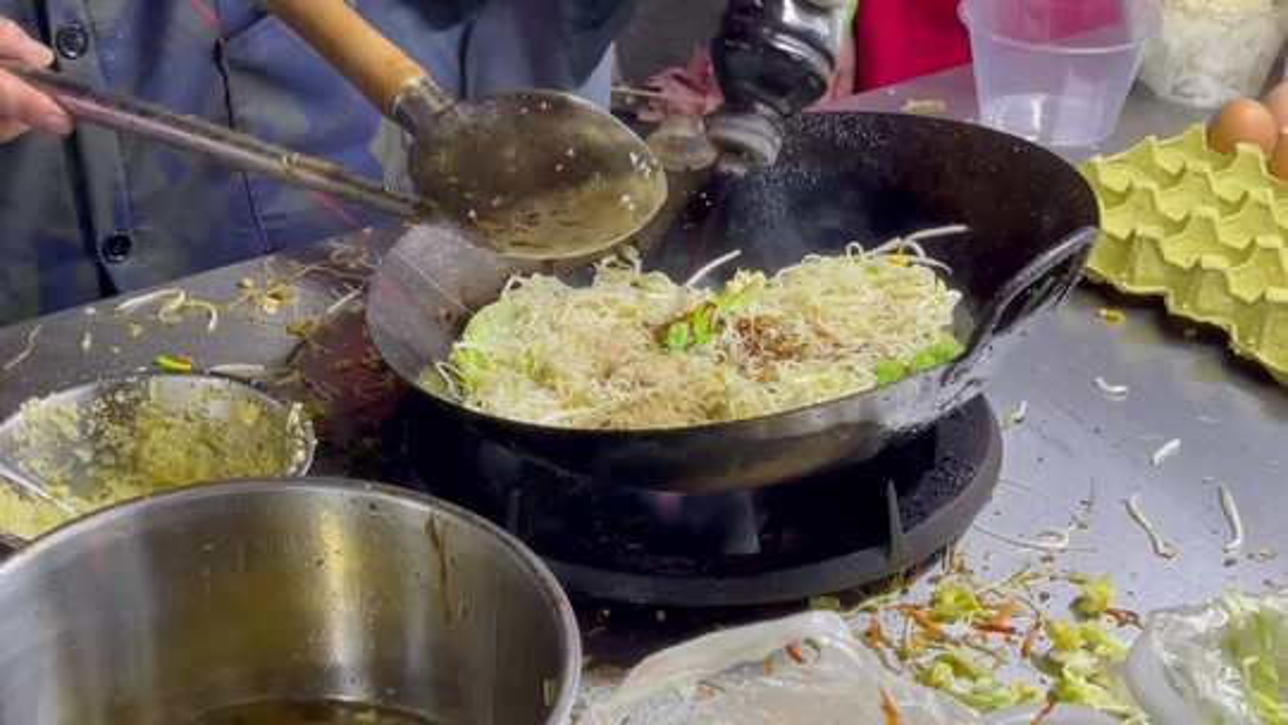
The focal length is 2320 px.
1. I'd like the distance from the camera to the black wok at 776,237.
139.7 centimeters
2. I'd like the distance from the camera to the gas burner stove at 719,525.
113.7 centimeters
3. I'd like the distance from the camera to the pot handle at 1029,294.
117.7 centimeters
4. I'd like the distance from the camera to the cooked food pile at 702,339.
127.3 centimeters
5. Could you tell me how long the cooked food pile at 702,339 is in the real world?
29.3 centimeters
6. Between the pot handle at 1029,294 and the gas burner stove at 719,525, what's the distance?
20.0 centimeters
